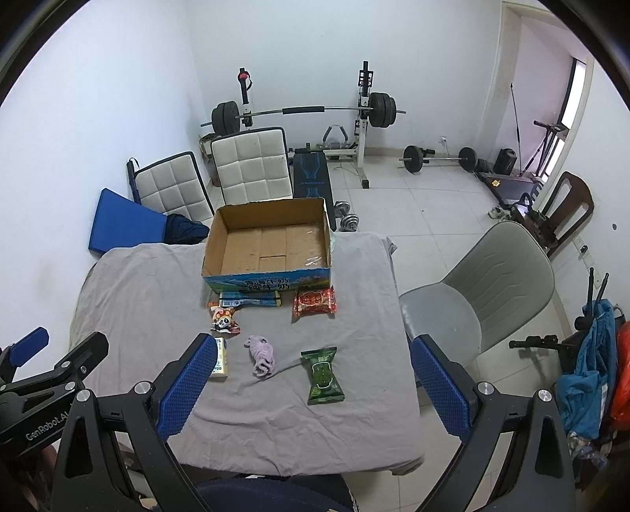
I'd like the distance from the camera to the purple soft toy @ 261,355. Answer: 51.3 cm
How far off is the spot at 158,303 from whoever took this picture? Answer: 63.2 cm
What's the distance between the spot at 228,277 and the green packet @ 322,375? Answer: 31.9 cm
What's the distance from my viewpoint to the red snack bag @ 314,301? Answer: 60.6 cm
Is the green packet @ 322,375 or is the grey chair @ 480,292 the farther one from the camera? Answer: The grey chair
